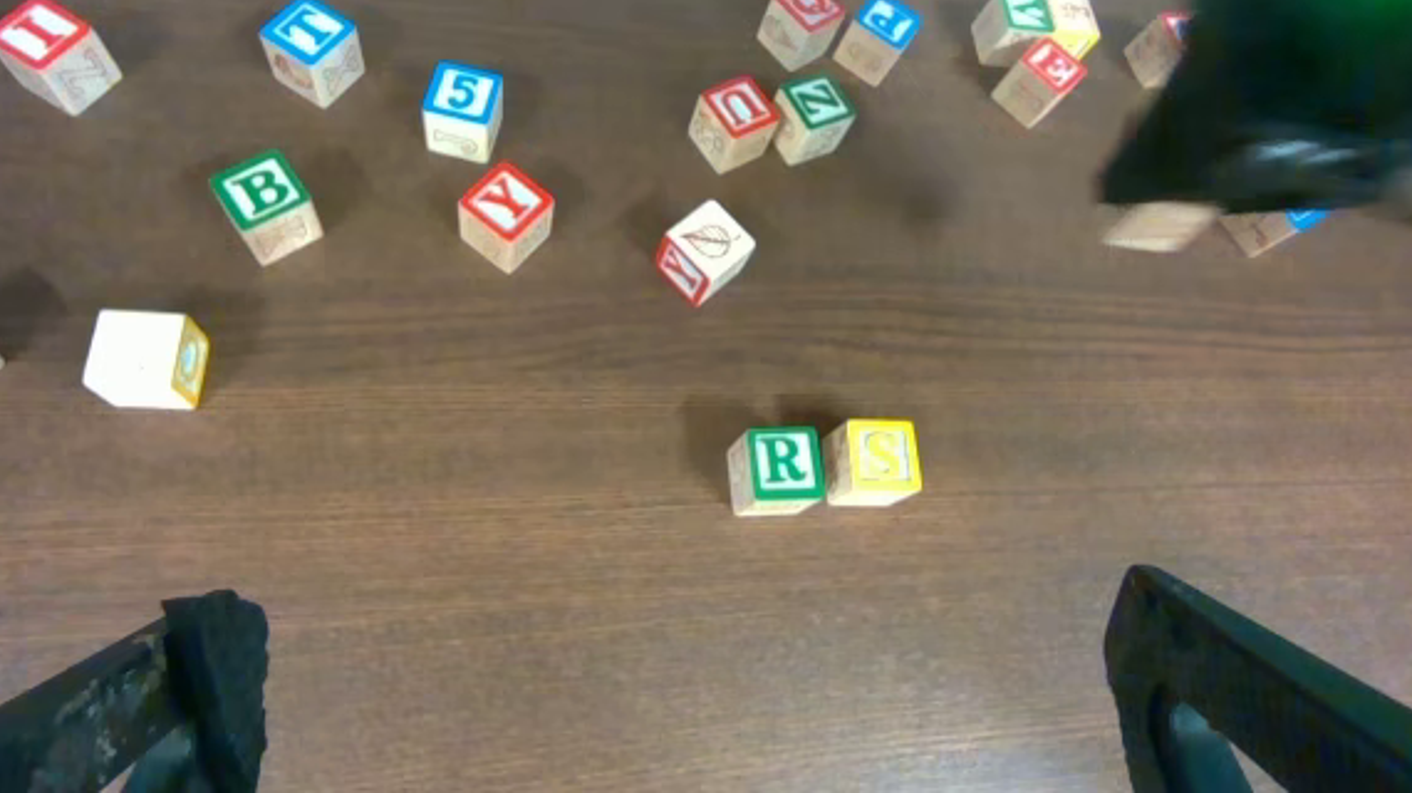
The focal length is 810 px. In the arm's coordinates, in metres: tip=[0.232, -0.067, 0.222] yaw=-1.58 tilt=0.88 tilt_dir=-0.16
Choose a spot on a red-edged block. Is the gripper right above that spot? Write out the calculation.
Red-edged block: at (43, 28)
Going straight down, the gripper lands at: (547, 674)
Gap right in the image ≈ -0.229 m
Gap up in the image ≈ 0.248 m
Image right, in the arm's axes = (cos(yaw), sin(yaw)) = (cos(-1.58), sin(-1.58)) = (-0.009, -1.000)
Image up, in the arm's axes = (-sin(yaw), cos(yaw)) = (1.000, -0.009)
Move = gap right * image right + gap up * image up = -0.229 * (-0.009, -1.000) + 0.248 * (1.000, -0.009) = (0.250, 0.227) m
Target = tip + move = (0.232, -0.067) + (0.250, 0.227) = (0.482, 0.160) m
Distance to move = sqrt(0.250^2 + 0.227^2) = 0.338 m
Lined up (within 0.02 m)? 0.338 >= 0.02, so no
